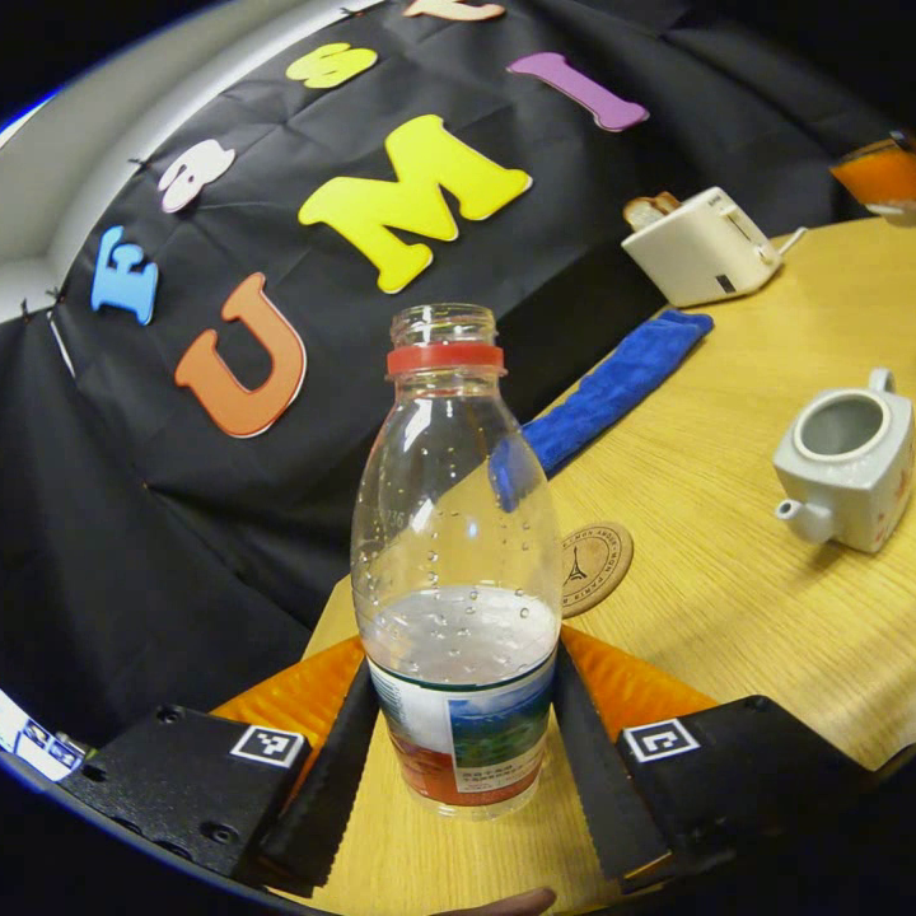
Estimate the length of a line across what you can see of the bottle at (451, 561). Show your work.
Physical size ≈ 5.3 cm
Opposite edges: (351, 561), (559, 561)
Apparent size = 559 - 351 = 208 px
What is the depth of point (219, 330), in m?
0.630
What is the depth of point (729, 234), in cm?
34.2
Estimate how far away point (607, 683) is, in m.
0.091
